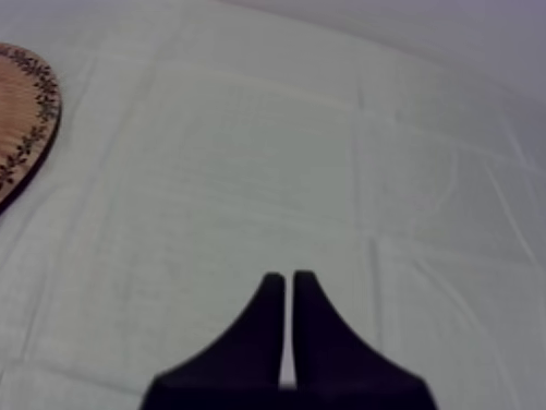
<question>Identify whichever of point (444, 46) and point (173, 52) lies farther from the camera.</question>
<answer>Point (444, 46).</answer>
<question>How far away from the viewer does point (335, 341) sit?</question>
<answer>It's about 7.4 cm away.</answer>
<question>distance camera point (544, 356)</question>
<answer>Looks like 29.5 cm.</answer>
